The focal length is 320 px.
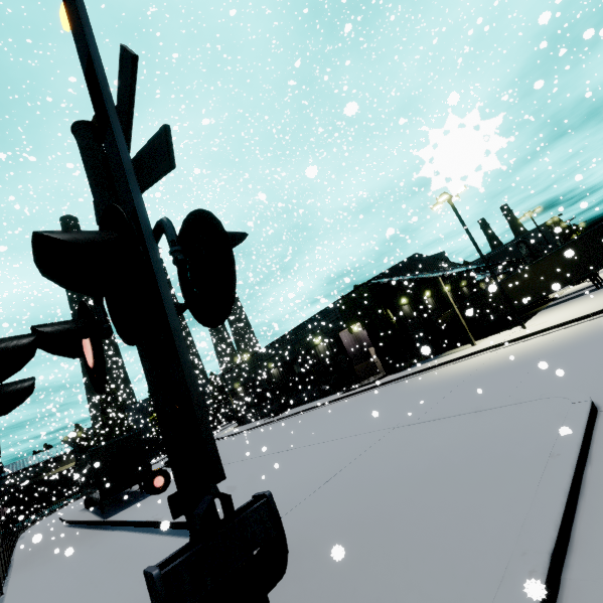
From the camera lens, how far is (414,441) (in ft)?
26.9

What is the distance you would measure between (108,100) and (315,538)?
6591 millimetres

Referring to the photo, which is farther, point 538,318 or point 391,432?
point 538,318

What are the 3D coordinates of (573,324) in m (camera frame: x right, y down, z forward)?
(13.26, 1.14, 15.39)

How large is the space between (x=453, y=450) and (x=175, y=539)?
9.42 meters

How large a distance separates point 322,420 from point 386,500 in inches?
603

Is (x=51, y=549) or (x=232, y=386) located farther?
(x=232, y=386)

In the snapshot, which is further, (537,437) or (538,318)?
(538,318)

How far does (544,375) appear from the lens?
9756mm

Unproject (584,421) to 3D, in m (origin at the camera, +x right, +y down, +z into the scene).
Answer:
(4.81, 2.04, 5.38)

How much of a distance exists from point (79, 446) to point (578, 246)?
94836 mm

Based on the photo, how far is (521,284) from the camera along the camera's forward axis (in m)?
26.2

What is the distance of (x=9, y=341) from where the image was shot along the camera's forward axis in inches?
78.4

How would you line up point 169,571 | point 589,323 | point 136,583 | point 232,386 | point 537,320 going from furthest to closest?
point 232,386, point 537,320, point 589,323, point 136,583, point 169,571

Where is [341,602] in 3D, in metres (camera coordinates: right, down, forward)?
(0.48, 3.53, 3.81)

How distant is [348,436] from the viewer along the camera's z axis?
1173 cm

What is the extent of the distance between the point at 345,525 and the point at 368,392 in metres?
19.7

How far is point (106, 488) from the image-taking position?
17.7m

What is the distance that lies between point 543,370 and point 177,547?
12554 mm

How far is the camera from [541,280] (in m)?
25.2

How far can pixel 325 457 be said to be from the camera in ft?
34.1

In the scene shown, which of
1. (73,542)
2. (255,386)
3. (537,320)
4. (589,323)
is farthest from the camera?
(255,386)

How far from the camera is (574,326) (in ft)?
49.7
